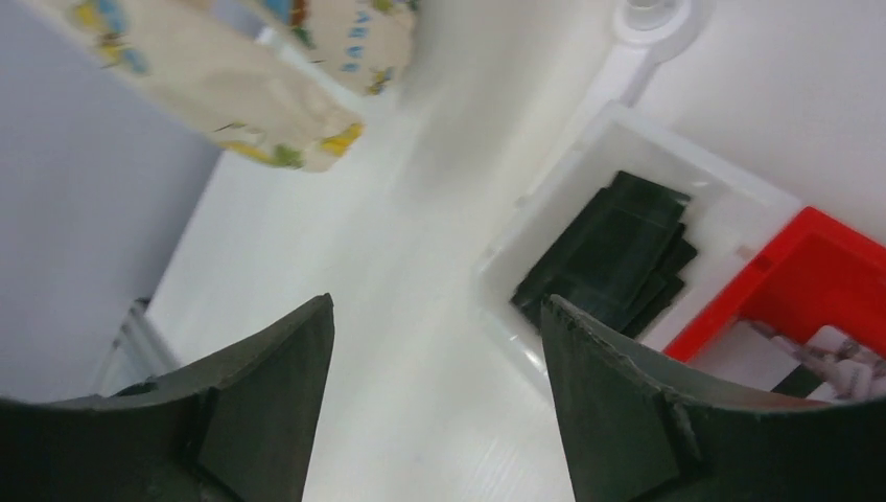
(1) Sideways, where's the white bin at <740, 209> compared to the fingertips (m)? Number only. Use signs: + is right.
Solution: 0.171
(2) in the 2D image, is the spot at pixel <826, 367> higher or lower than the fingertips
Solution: lower
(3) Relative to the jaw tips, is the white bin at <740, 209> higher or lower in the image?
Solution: higher
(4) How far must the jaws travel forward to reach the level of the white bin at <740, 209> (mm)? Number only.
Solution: 98
